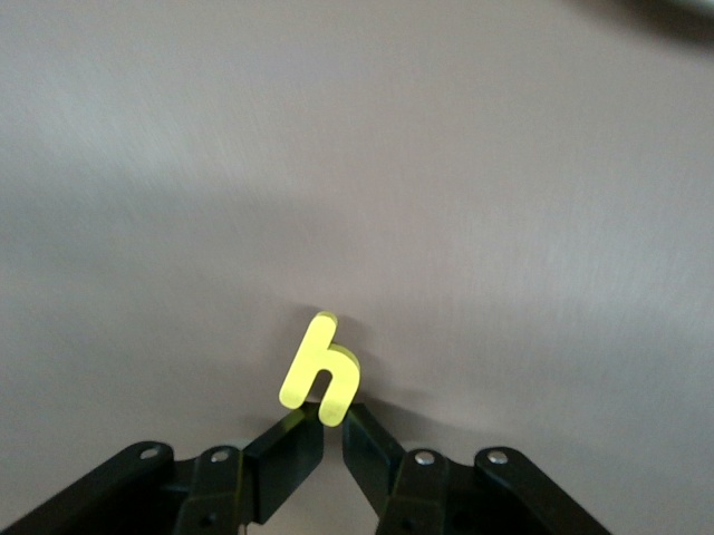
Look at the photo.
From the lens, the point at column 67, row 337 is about 6.4 inches away.
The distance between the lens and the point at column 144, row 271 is 6.3 inches.
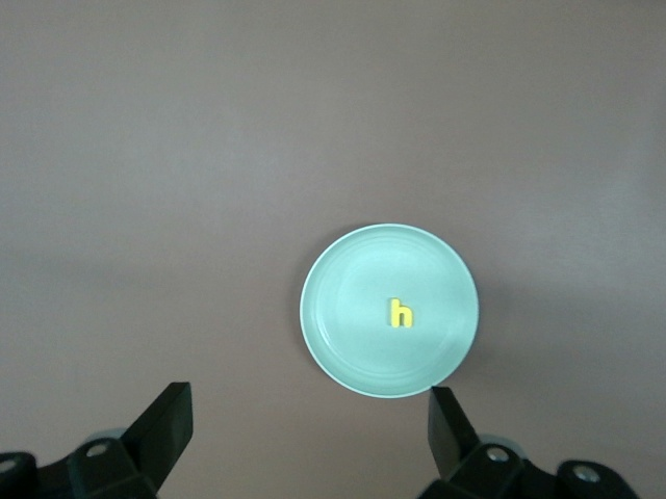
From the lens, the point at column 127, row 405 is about 19.7 inches away.
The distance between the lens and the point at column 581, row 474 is 3.7 inches.
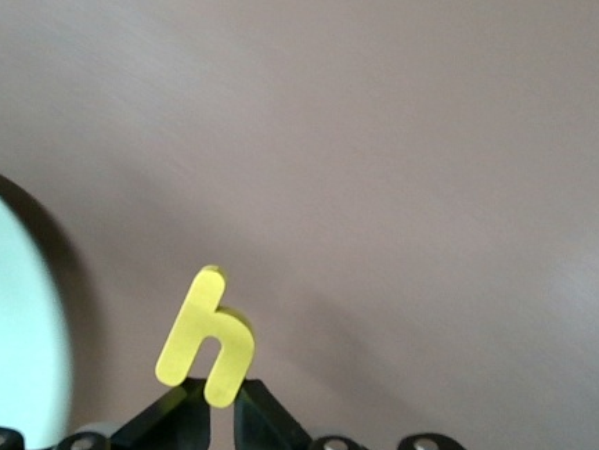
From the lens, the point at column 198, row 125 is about 9.4 inches away.
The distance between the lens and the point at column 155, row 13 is 9.3 inches.
